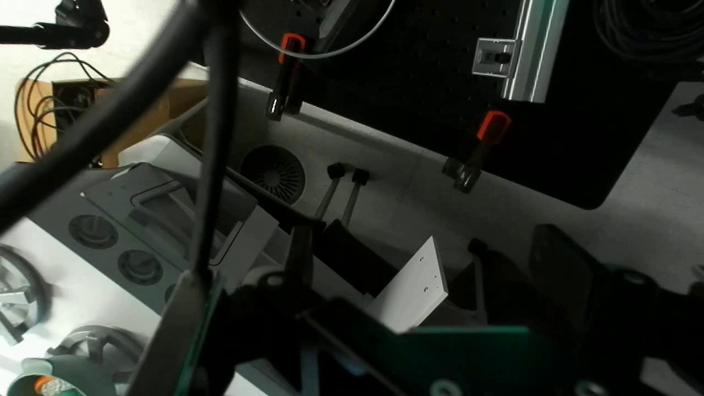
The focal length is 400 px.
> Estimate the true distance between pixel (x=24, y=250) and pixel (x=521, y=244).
That's roughly 134.3 cm.
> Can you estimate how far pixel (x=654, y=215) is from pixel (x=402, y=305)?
Approximately 112.7 cm.
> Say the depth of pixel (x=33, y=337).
Somewhere near 53.4 cm.
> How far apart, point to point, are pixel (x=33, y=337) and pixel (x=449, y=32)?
I get 66.0 cm.
